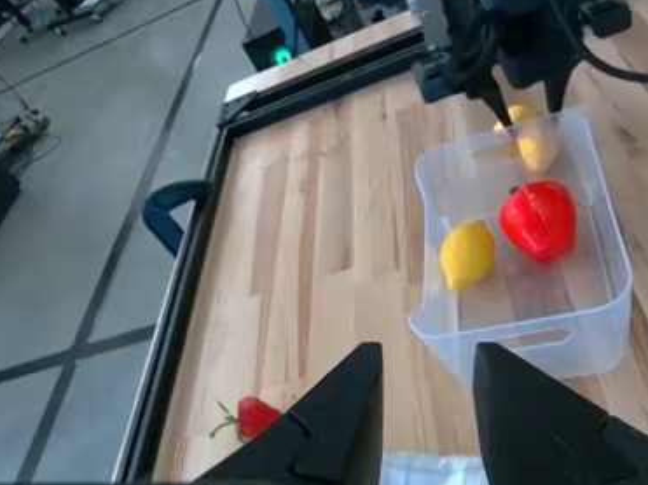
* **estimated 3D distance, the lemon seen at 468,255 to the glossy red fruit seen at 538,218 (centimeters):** 6.4
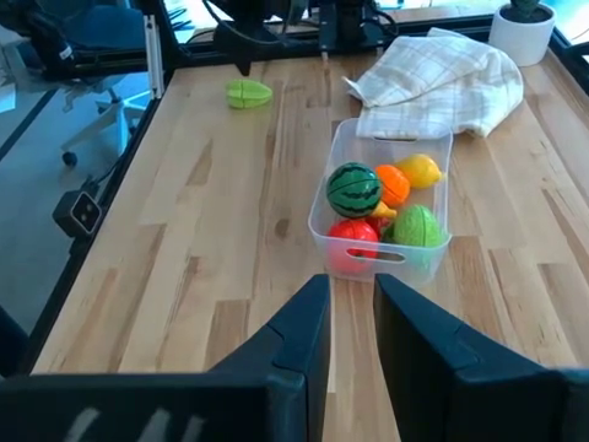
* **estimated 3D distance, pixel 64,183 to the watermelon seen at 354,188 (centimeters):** 211.0
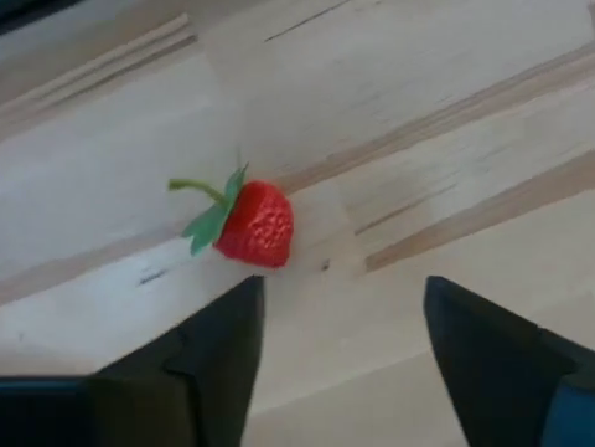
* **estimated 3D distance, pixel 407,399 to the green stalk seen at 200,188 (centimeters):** 13.1
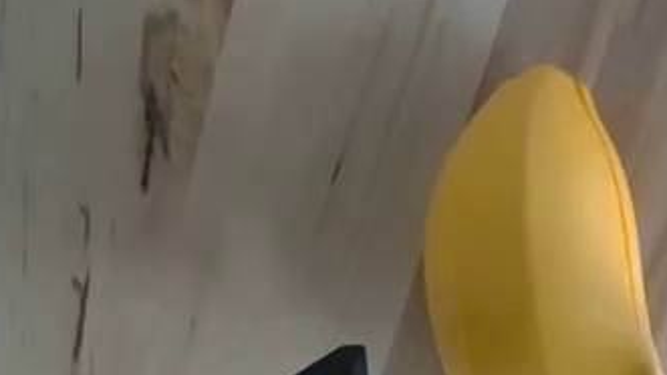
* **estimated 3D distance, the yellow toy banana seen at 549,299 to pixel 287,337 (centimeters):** 5.3
